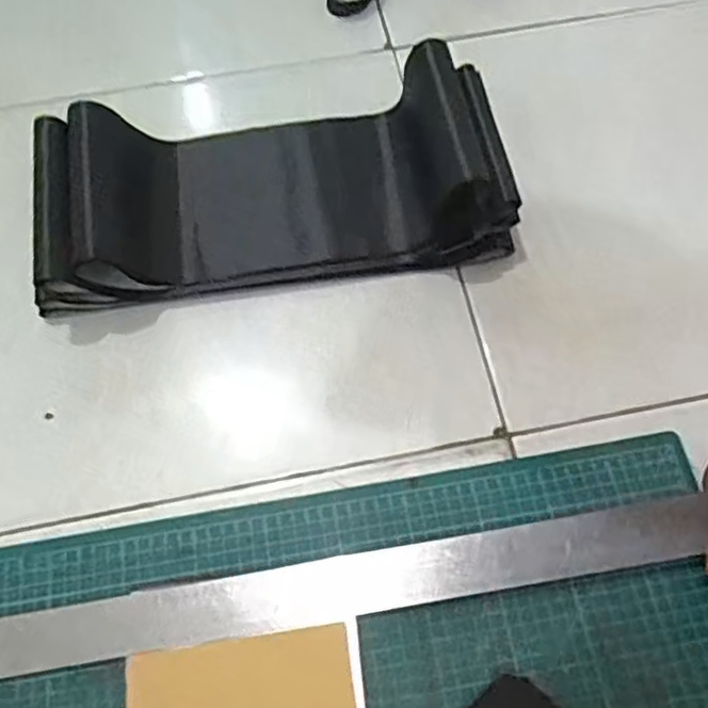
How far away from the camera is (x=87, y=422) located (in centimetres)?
52.3

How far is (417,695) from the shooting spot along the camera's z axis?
44.7cm

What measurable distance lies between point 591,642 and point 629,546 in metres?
0.068

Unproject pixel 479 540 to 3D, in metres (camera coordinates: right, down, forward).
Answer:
(0.084, 0.125, 0.465)

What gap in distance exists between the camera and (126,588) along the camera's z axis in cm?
47.3

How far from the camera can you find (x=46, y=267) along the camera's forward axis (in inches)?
19.67

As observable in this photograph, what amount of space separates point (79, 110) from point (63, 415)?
235 mm

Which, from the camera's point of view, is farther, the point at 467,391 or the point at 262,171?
the point at 262,171

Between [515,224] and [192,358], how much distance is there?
27.7 centimetres

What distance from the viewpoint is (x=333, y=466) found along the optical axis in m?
0.511

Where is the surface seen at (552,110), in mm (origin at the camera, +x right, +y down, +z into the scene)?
(189, -232, 659)

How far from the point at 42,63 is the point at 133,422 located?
0.492 meters

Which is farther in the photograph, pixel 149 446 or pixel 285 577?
pixel 149 446

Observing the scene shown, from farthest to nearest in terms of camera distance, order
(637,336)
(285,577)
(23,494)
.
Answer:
(637,336), (23,494), (285,577)

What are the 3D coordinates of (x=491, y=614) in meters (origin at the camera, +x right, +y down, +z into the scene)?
(0.091, 0.174, 0.462)

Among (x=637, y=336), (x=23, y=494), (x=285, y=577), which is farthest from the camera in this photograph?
(x=637, y=336)

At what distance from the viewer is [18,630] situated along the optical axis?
1.483 ft

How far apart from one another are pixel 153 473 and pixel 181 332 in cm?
11.1

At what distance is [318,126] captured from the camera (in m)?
0.609

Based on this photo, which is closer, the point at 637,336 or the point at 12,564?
the point at 12,564

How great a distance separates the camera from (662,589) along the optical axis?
46.8 centimetres

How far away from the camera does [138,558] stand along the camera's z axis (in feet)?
1.585

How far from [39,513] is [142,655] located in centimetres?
12.9
